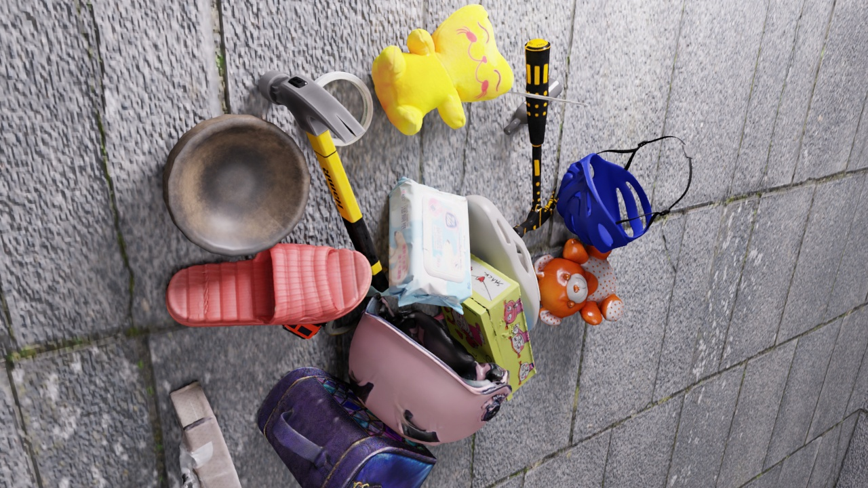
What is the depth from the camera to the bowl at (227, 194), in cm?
71.9
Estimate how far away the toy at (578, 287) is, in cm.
110.7
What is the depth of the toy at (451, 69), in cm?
81.9
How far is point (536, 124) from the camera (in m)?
0.93
